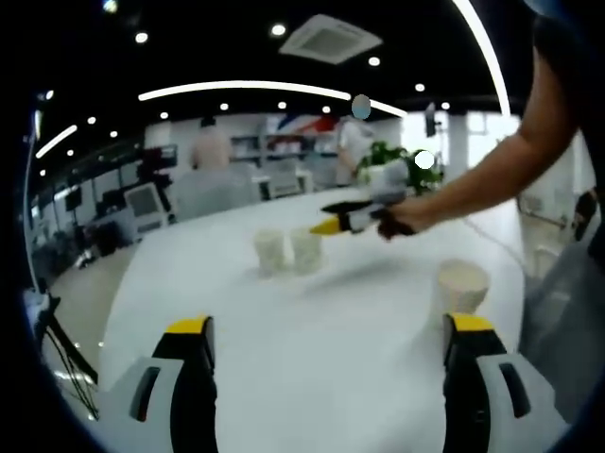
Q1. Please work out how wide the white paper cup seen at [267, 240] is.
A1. 51 millimetres

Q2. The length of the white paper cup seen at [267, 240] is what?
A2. 97 millimetres

